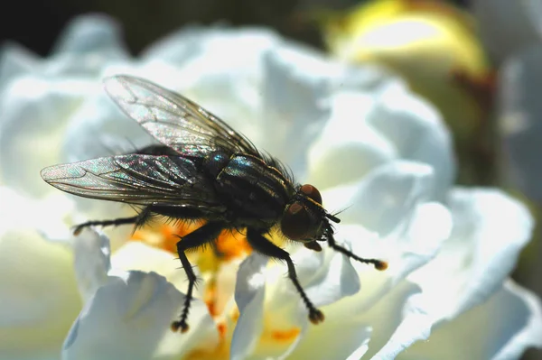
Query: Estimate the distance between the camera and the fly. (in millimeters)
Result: 46 mm
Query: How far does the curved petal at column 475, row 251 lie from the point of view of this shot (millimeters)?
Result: 49 mm
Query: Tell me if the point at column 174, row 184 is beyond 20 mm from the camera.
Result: yes
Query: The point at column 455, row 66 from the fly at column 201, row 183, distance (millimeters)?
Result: 20 mm
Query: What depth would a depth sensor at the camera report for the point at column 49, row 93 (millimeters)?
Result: 54 mm
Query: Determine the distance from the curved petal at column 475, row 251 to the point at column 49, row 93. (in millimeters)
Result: 21 mm
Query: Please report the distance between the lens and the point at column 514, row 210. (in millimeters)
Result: 51 mm
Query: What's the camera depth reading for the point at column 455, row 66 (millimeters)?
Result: 60 mm
